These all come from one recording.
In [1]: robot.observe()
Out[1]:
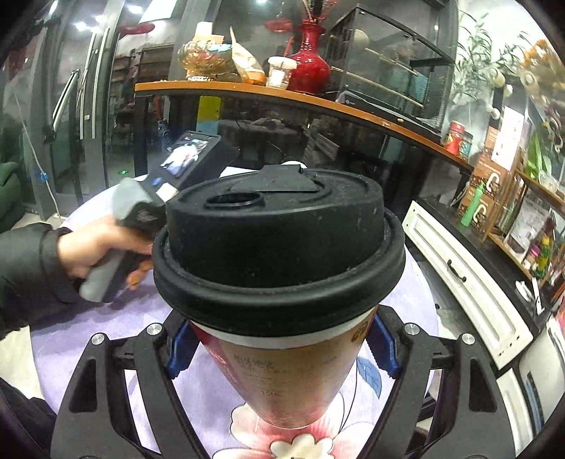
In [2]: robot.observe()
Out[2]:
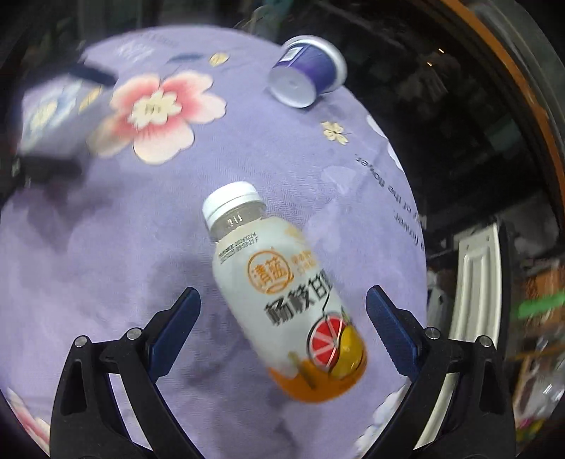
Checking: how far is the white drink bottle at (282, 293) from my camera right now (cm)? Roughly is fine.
10 cm
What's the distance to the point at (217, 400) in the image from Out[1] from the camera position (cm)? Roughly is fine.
15 cm
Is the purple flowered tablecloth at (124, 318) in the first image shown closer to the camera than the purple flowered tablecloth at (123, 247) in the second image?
no
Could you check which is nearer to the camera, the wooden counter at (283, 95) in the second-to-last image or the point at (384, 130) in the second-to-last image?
the wooden counter at (283, 95) in the second-to-last image
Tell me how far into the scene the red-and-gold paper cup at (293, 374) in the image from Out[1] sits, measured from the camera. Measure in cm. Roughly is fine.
7 cm
